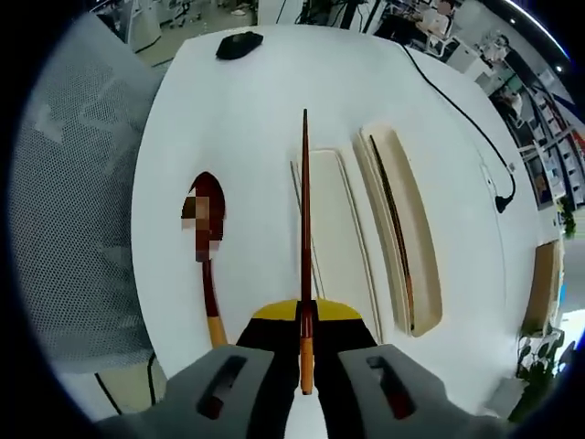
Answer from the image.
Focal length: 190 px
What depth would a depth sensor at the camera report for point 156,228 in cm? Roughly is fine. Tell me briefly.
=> I'd say 16 cm.
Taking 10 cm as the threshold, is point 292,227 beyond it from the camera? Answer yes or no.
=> Yes
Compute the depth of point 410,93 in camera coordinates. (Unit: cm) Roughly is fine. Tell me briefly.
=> The camera is 28 cm from point 410,93.
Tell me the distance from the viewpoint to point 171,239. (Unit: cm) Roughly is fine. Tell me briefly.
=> Looks like 16 cm.
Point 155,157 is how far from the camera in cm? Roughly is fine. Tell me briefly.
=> Somewhere near 18 cm.
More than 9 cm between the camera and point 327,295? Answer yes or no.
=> Yes
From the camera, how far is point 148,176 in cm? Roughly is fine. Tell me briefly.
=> I'd say 17 cm.
